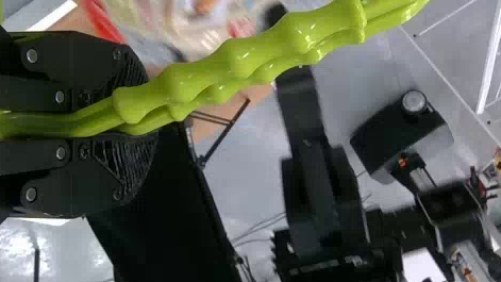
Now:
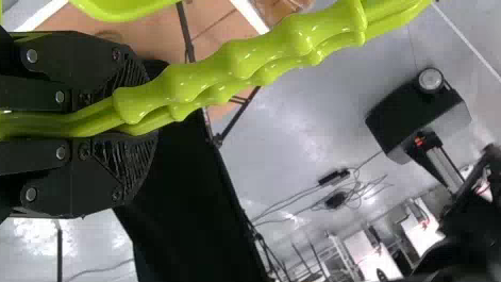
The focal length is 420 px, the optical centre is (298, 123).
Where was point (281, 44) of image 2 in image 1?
moved
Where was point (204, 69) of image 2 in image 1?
moved
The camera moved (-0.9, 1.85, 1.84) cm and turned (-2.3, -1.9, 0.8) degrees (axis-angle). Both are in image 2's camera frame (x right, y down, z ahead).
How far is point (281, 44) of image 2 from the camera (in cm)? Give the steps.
In image 1: it moved, so can't triangulate
Estimated depth ≈ 14.4 cm
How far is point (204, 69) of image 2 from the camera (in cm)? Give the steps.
In image 1: it moved, so can't triangulate
Estimated depth ≈ 14.9 cm
